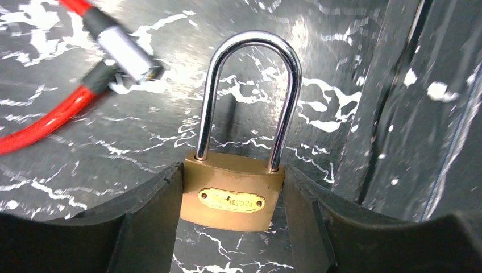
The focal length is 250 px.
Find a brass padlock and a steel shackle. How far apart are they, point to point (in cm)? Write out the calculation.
Brass padlock: pixel (233, 183), depth ≈ 13.0 cm
Steel shackle: pixel (265, 39), depth ≈ 11.1 cm
Difference across the image ≈ 7.0 cm
Depth difference = 13.0 - 11.1 = 1.9 cm
Distance = √(difference across the image² + depth difference²) = √(7.0² + 1.9²) = 7.3 cm
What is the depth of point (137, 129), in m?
0.212
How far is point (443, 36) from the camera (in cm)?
21.2
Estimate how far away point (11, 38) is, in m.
0.194
